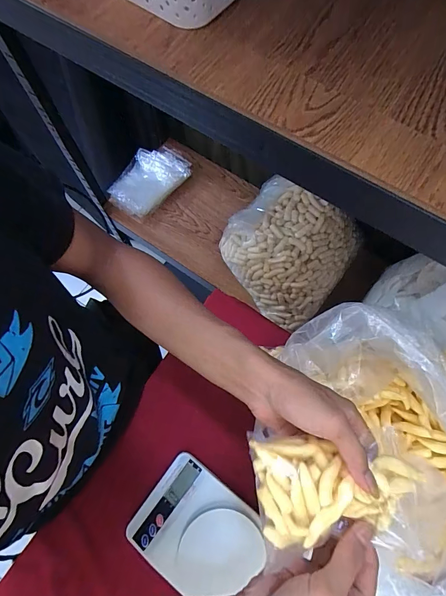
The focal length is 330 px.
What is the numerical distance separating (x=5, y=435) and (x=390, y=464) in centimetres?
30.2

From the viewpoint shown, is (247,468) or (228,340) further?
(247,468)

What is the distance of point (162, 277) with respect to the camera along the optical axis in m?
0.37

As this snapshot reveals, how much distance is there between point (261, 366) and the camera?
0.956 ft

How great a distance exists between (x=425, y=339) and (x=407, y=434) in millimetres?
138

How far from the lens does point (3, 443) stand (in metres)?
0.23

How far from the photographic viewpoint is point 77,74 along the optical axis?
83.5 cm

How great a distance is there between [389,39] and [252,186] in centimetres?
53.3

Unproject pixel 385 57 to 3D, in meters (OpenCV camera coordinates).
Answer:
(0.172, -0.254, 0.352)

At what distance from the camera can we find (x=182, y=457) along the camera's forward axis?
478mm

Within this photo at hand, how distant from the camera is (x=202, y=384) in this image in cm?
53.4

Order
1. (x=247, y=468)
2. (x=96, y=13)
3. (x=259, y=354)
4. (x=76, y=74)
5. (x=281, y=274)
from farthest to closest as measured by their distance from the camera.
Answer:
(x=76, y=74) > (x=281, y=274) > (x=247, y=468) > (x=96, y=13) > (x=259, y=354)

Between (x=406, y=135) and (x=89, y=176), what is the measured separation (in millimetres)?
681

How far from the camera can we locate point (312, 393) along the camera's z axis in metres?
0.27

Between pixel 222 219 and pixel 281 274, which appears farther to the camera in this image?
pixel 222 219

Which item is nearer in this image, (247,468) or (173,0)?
(173,0)

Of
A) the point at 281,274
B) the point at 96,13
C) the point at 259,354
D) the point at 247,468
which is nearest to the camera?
the point at 259,354

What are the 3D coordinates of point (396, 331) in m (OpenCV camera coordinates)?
(0.170, 0.033, 0.326)

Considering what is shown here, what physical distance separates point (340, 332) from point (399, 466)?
0.13 m

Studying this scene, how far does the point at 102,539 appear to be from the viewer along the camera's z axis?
44.5 cm

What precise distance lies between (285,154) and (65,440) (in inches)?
13.66

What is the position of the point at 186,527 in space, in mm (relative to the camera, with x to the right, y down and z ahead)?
(-48, 302, 440)

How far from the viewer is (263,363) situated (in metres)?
0.29
